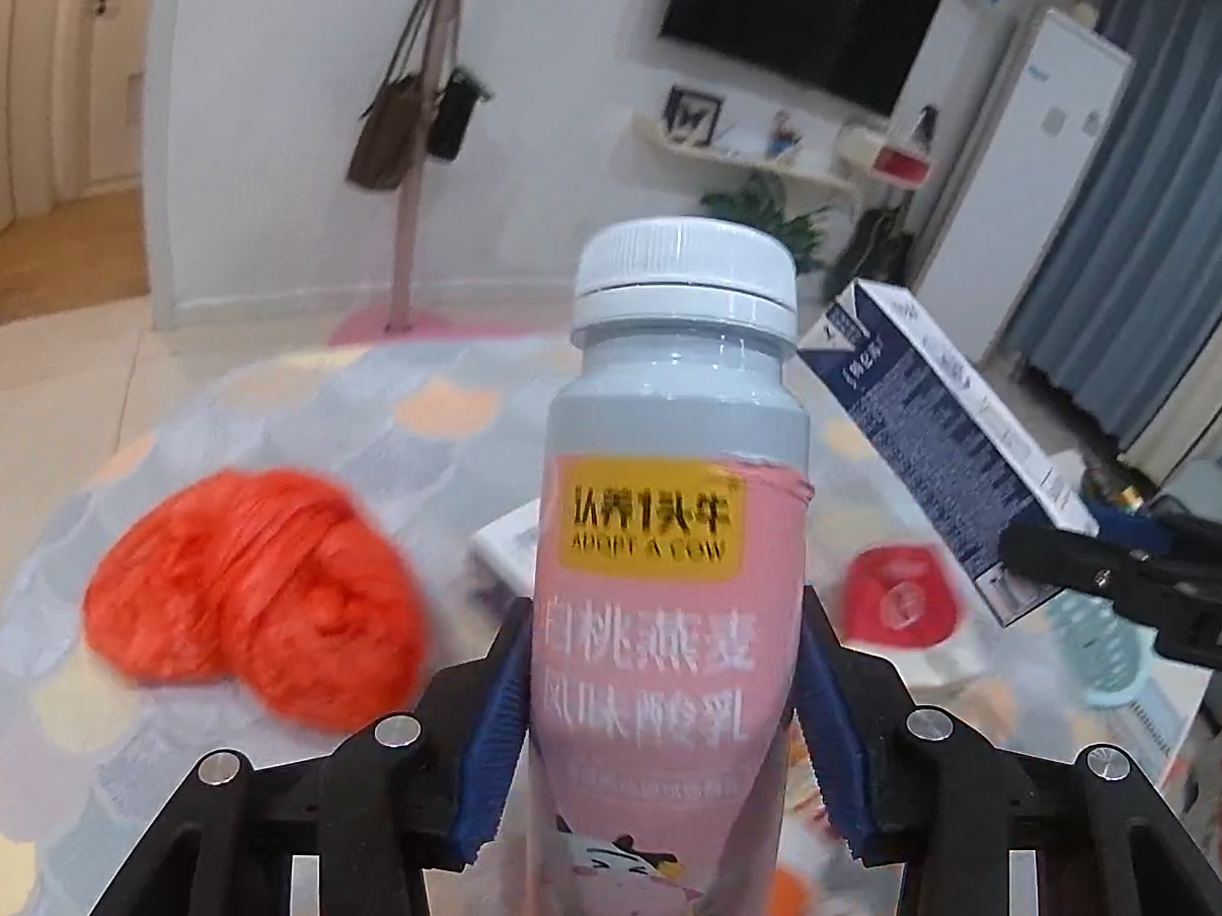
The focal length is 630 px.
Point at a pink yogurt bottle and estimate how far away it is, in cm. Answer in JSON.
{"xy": [668, 596], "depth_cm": 8.7}
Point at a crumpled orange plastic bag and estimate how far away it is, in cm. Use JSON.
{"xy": [262, 596], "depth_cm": 16.7}
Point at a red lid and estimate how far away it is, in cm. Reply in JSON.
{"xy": [901, 596], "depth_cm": 27.4}
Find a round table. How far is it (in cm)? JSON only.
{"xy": [192, 434], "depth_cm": 24.9}
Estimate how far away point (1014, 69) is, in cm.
195.4
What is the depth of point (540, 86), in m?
1.449
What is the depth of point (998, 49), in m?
2.062
